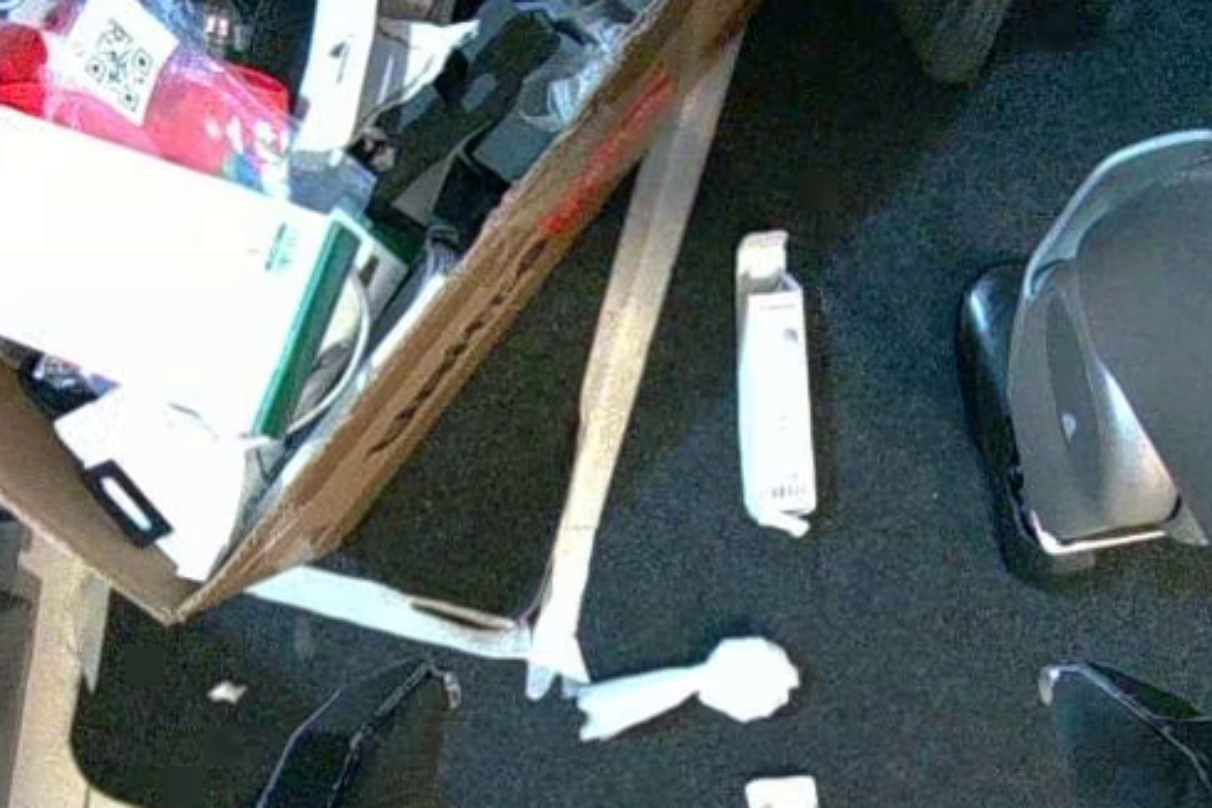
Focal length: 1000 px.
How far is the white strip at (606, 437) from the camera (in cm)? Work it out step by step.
Actual span ≈ 37.7 cm
Edge pixels: (546, 688), (690, 93)
Span in the image = √((690 − 546)² + (688 − 93)²) = 612 px
Distance from the camera = focal length × actual span / span in the image = 1000 × 37.7 / 612 = 61.6 cm
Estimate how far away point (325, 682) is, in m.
0.676
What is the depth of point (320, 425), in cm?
50.7
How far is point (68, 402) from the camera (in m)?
0.536
